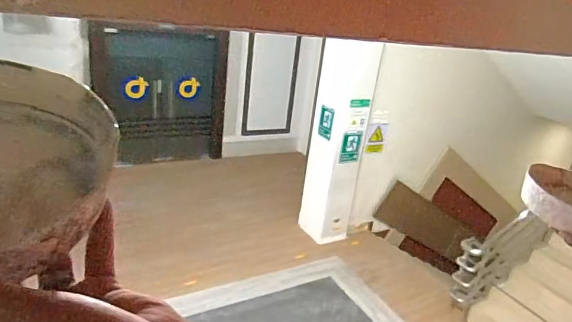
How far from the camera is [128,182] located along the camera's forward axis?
1007mm

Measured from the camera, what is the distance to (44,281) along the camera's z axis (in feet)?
0.868

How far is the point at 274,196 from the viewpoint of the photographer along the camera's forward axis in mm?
1436

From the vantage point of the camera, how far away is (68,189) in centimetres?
31.0

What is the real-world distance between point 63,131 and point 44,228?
8.7 centimetres

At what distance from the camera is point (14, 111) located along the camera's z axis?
0.332 m

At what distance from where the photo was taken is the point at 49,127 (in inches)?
13.31

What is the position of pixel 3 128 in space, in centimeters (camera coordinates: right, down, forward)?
(-20.1, -2.3, 32.5)

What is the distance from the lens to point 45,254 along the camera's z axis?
27.4 cm

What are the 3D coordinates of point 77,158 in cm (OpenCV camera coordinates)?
(-15.1, -0.2, 32.7)

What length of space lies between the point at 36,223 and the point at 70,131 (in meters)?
0.084

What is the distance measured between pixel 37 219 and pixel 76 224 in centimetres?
2.3

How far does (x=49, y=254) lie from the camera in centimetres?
27.6

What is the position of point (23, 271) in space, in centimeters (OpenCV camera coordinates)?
(-15.2, 6.4, 26.3)

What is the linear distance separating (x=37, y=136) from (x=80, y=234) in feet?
0.302

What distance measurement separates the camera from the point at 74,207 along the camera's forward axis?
0.302m
